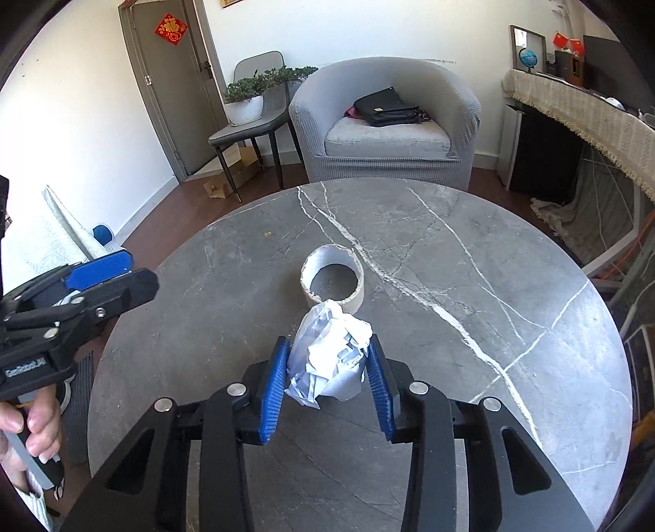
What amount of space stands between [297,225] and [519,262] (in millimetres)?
208

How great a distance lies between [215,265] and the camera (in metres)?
0.22

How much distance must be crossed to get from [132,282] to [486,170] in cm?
169.3

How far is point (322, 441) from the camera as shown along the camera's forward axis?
0.11 meters

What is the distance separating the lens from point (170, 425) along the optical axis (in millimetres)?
56

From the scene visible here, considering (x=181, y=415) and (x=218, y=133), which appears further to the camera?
(x=218, y=133)

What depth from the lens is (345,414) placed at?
0.12 m

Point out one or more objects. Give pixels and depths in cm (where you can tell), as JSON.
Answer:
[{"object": "crumpled white paper ball", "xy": [328, 360], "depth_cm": 9.2}, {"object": "chair", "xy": [246, 131], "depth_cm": 100.6}, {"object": "cardboard tape ring", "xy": [333, 278]}, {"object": "grey armchair", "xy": [385, 135], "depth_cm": 78.5}, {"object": "round grey marble table", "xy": [450, 254], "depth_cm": 18.5}]

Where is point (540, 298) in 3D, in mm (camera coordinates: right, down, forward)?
(164, 17, 140)

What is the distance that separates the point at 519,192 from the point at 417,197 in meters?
1.31

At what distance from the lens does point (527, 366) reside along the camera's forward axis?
11.3 centimetres

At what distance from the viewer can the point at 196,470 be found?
0.11 meters

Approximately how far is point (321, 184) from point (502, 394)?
0.28 meters

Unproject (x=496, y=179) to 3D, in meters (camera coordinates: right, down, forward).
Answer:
(0.991, -0.568, 1.146)

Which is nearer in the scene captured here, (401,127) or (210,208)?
(401,127)

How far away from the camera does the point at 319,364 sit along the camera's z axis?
91 mm

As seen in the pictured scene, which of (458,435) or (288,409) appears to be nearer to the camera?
(458,435)

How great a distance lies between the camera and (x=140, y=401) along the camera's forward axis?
138 mm
